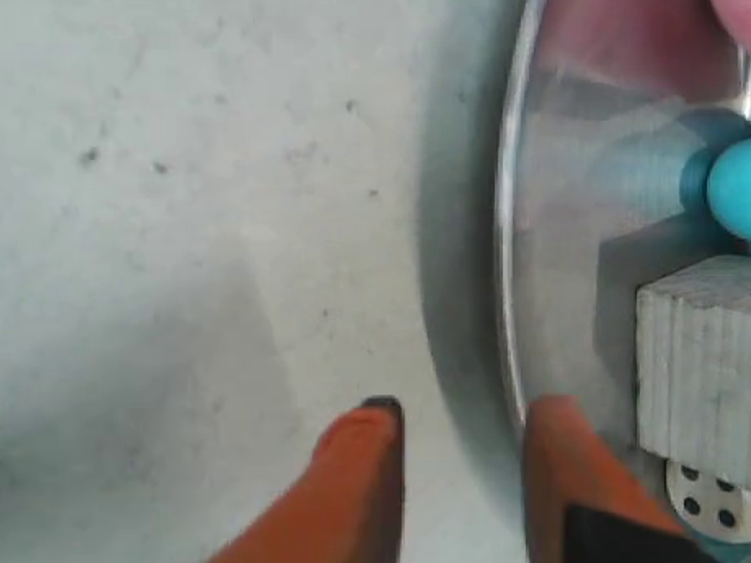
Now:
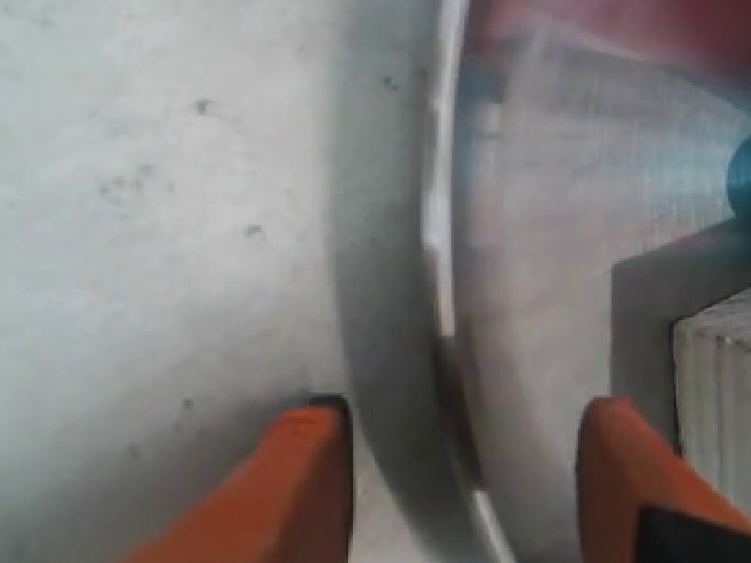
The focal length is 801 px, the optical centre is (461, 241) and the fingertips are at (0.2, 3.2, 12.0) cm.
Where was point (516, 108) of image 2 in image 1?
[543, 121]
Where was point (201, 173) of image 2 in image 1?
[345, 151]
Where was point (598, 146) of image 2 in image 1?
[594, 153]
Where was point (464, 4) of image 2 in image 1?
[531, 45]
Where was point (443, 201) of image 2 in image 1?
[509, 180]
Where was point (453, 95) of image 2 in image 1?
[520, 108]
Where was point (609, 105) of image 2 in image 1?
[603, 123]
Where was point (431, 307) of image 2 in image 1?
[493, 254]
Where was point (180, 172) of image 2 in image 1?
[333, 149]
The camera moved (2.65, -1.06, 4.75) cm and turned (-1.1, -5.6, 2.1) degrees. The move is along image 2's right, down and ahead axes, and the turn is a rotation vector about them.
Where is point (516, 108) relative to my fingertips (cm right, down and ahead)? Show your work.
Same point in image 1: (543, 121)
Lens distortion: small
With the camera's turn undone = (543, 121) rotated by (1.1, 5.6, -2.1) degrees = (619, 99)
Disparity in x = 619 − 516 = 103 px
Pixels from centre = 619 − 461 = 158 px
Depth = (focal length × move right − pixels from centre × move ahead) / disparity = (801 × 2.65 − 158 × 4.75) / 103 = (2122.65 − 750.5) / 103 = 1372.15 / 103 = 13.3 cm
Right of the camera = (x − centre x) × depth / focal length = (516 − 461) × 13.3 / 801 = 0.9 cm
Down from the camera = (y − centre y) × depth / focal length = (108 − 241) × 13.3 / 801 = -2.2 cm
From the fingertips = (right, down, depth) − fingertips = (0.9, -2.2, 13.3) − (0.2, 3.2, 12.0) = (0.7, -5.4, 1.3) cm
Between the fingers? no
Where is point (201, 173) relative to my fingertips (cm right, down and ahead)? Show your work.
Same point in image 1: (345, 151)
Lens distortion: small
With the camera's turn undone = (345, 151) rotated by (1.1, 5.6, -2.1) degrees = (420, 139)
Disparity in x = 420 − 201 = 219 px
Pixels from centre = 420 − 461 = -41 px
Depth = (focal length × move right − pixels from centre × move ahead) / disparity = (801 × 2.65 − (-41) × 4.75) / 219 = (2122.65 − (-194.75)) / 219 = 2317.4 / 219 = 10.6 cm
Right of the camera = (x − centre x) × depth / focal length = (201 − 461) × 10.6 / 801 = -3.4 cm
Down from the camera = (y − centre y) × depth / focal length = (173 − 241) × 10.6 / 801 = -0.9 cm
From the fingertips = (right, down, depth) − fingertips = (-3.4, -0.9, 10.6) − (0.2, 3.2, 12.0) = (-3.6, -4.1, -1.4) cm
Between the fingers? no
